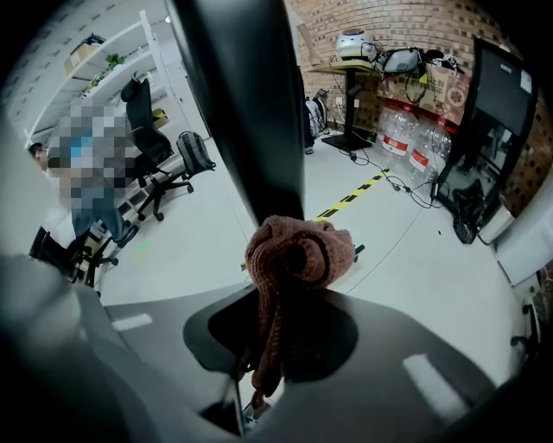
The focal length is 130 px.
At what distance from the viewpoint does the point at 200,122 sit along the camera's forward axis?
213.1cm

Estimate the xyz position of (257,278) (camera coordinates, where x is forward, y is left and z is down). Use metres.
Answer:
(0.091, 0.010, 0.043)

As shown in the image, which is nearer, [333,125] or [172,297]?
[172,297]

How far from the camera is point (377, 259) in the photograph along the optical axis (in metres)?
0.433

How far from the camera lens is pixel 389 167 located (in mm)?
759

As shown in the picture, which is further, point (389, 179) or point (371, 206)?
point (389, 179)

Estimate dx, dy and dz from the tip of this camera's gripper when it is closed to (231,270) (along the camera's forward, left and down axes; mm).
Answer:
(431, 167, 170)

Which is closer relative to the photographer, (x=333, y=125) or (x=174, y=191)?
(x=174, y=191)

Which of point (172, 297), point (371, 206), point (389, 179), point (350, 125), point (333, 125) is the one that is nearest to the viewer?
point (172, 297)

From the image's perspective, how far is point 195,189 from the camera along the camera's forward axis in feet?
3.517

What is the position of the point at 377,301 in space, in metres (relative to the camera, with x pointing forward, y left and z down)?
(0.341, -0.373, 0.290)

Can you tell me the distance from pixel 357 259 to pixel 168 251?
3.273 ft

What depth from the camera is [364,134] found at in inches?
43.86

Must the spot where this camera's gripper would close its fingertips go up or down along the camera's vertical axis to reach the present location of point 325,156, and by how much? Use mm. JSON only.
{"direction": "up", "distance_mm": 585}

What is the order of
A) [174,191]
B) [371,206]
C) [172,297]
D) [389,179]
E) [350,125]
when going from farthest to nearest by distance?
[174,191], [350,125], [389,179], [371,206], [172,297]

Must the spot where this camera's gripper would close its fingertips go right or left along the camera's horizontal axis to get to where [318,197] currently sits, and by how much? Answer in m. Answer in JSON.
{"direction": "right", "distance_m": 0.273}

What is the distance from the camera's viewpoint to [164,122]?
3.466ft

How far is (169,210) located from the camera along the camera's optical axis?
0.956 m

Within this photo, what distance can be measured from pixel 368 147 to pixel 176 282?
1.809m

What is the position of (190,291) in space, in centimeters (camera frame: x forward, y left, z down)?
(50.0, 36.8, 32.9)

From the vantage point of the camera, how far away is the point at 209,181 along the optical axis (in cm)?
110.0

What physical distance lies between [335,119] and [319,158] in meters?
0.930

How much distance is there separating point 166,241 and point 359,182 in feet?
4.338

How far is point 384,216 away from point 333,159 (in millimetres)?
617

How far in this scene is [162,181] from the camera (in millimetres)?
1015

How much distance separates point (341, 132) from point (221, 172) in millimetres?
1497

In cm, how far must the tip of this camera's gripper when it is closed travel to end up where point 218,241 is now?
61.0
